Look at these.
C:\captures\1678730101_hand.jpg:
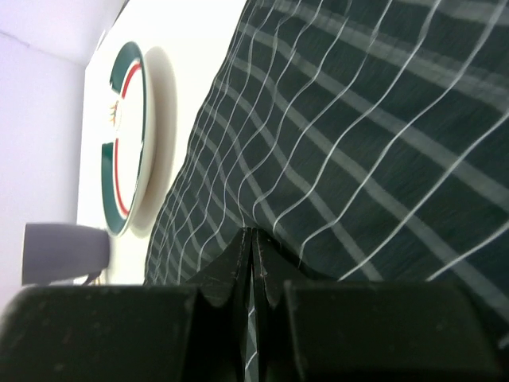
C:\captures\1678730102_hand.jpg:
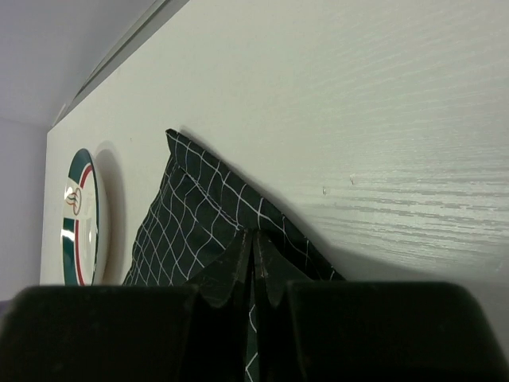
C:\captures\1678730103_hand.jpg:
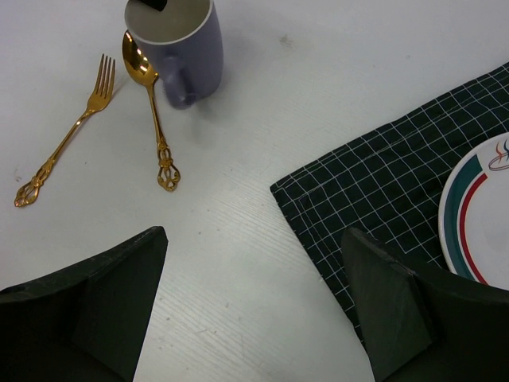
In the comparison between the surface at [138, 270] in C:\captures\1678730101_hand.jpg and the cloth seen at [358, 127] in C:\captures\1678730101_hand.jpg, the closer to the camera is the cloth seen at [358, 127] in C:\captures\1678730101_hand.jpg.
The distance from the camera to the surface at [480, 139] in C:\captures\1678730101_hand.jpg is 0.08 m.
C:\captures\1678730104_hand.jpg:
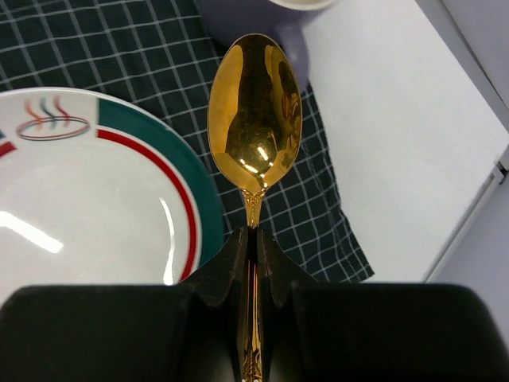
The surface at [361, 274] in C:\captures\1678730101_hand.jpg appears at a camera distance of 0.10 m.
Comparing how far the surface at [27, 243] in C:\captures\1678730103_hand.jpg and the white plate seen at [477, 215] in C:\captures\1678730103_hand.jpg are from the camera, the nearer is the white plate seen at [477, 215] in C:\captures\1678730103_hand.jpg.
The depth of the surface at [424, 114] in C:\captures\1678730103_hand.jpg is 0.32 m.
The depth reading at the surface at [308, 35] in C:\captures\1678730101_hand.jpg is 0.13 m.
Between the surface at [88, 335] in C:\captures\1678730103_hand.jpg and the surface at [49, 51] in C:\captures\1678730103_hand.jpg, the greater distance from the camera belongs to the surface at [49, 51] in C:\captures\1678730103_hand.jpg.
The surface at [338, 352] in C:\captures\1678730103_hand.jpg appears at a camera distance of 0.28 m.
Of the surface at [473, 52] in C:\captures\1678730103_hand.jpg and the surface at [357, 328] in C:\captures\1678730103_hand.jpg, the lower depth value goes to the surface at [357, 328] in C:\captures\1678730103_hand.jpg.
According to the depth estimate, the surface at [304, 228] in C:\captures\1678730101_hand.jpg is 0.12 m from the camera.
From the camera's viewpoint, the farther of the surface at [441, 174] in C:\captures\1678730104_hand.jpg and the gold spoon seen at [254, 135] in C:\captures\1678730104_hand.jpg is the surface at [441, 174] in C:\captures\1678730104_hand.jpg.
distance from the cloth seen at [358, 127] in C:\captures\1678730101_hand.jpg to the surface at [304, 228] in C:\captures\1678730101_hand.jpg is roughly 0.04 m
